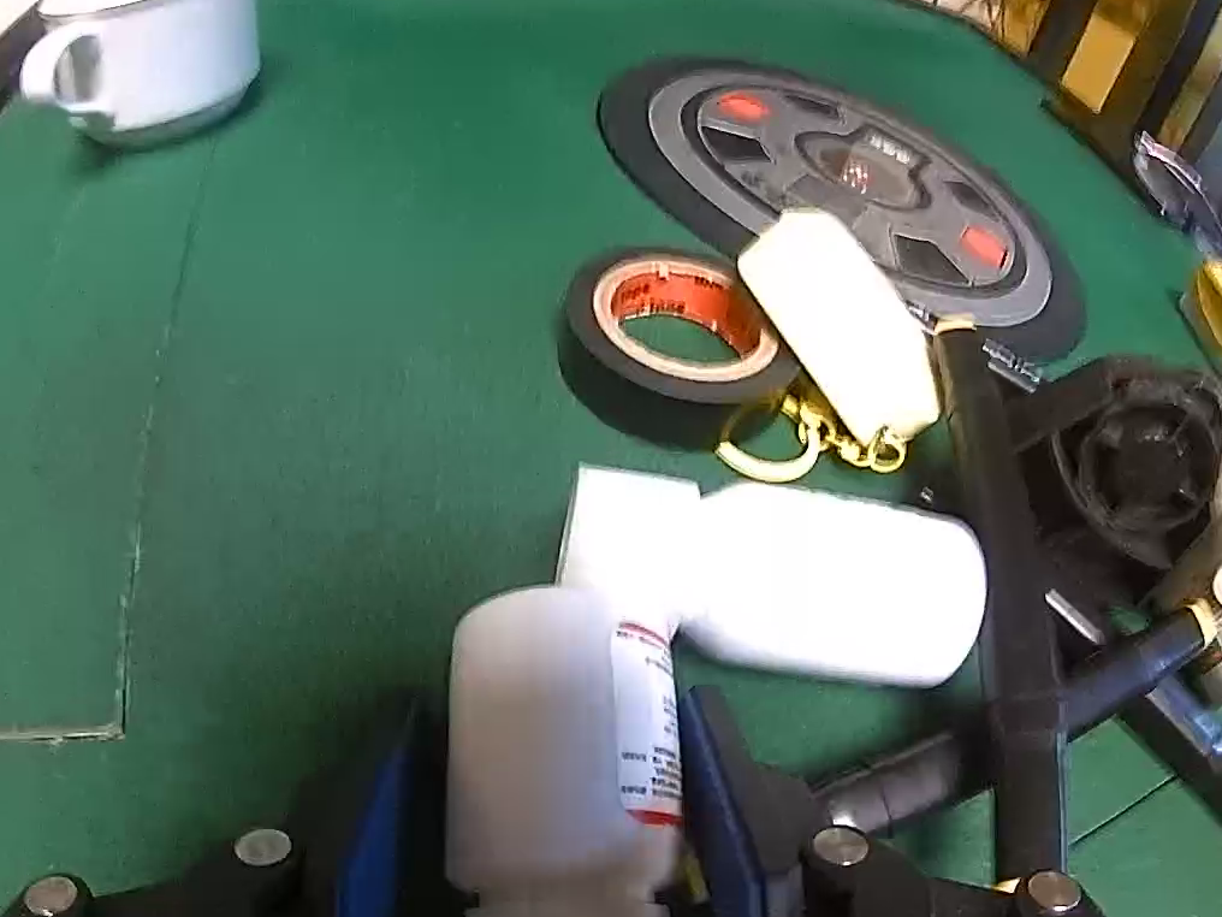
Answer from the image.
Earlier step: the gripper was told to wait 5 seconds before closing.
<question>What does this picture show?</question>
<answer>It shows a gripper holding a white bottle over a green surface scattered with objects such as tape, a keychain, a cup and black rods.</answer>
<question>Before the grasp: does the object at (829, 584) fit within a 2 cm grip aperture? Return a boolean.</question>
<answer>false</answer>
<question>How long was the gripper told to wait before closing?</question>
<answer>5 seconds</answer>
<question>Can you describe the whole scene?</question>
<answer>A gripper with blue pads holds a white bottle with a printed label, and another white bottle lies on its side just beyond it. Nearby are a roll of black tape, a pale block-shaped keychain with gold-coloured metal parts, and a flat round item that looks like a car wheel. A white cup sits at the far left, and black rods and other dark parts are on the right.</answer>
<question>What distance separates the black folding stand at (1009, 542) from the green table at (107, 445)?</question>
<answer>19.5 cm</answer>
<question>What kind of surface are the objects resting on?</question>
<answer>They are on a flat green surface with a few seams or cut lines in it.</answer>
